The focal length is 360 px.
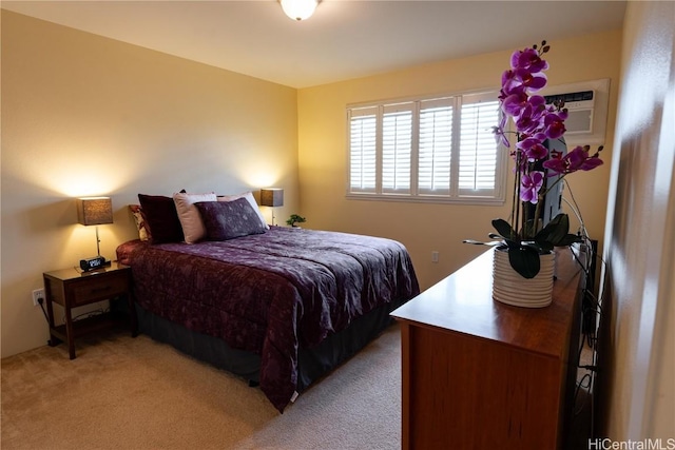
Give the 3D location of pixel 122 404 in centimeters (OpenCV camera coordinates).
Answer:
(-124, 103, 206)

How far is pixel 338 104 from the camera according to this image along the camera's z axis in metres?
4.52

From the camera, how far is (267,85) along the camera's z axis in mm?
4430

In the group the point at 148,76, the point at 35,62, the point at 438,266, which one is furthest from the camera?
the point at 438,266

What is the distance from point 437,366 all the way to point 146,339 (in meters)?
2.60

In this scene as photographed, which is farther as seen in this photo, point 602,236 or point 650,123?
point 602,236

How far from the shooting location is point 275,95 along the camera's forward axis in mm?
4555

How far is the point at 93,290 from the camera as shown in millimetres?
2654

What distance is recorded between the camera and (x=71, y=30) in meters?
2.79

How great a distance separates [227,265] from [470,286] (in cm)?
158

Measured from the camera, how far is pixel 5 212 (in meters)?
2.56

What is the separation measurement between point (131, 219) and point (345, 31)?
98.5 inches

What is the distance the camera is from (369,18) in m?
2.67

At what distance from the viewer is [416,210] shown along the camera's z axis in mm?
4047

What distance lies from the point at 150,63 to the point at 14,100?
1.13 meters

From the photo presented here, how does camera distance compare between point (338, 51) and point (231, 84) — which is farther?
point (231, 84)

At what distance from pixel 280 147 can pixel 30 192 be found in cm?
265

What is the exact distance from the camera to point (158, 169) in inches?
136

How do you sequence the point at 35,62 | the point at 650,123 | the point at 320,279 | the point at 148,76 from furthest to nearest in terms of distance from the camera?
the point at 148,76 → the point at 35,62 → the point at 320,279 → the point at 650,123

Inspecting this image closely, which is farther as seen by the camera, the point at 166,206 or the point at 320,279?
the point at 166,206

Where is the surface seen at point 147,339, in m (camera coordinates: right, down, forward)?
(-1.53, 0.92, 2.88)

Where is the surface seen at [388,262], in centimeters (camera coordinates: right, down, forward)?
(41, 30, 285)

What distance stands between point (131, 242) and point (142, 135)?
1008 mm
